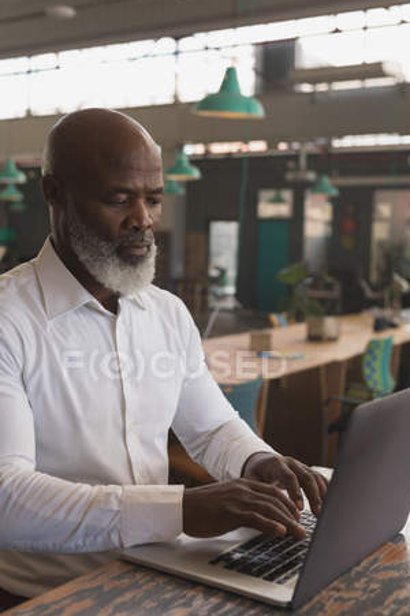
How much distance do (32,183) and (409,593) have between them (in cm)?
1930

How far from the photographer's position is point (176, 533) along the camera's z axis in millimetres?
1280

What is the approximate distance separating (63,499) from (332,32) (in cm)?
744

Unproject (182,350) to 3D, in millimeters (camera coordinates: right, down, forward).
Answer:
(-49, 91, 1682)

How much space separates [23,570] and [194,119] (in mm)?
12092

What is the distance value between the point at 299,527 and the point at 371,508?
127 millimetres

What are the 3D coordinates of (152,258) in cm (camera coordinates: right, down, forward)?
(-11, -10, 155)

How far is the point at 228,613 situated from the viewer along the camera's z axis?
110 centimetres

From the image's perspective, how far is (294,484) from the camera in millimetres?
1483

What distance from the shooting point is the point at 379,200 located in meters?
16.6

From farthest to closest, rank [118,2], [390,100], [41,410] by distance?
[390,100] → [118,2] → [41,410]

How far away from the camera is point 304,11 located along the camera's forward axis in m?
6.72

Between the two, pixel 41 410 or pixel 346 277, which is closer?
pixel 41 410

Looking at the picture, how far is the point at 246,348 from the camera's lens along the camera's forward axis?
18.5ft

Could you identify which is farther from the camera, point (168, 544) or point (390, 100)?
point (390, 100)

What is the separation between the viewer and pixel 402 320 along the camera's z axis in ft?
27.5

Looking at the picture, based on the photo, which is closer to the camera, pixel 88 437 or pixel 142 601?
pixel 142 601

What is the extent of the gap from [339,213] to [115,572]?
16490mm

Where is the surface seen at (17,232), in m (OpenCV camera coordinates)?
(-4.93, -1.97, 20.15)

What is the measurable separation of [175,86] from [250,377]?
9649 mm

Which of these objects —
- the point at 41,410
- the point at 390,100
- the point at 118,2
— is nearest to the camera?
the point at 41,410

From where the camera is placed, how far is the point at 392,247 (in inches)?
652

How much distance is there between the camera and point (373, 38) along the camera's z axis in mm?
10992
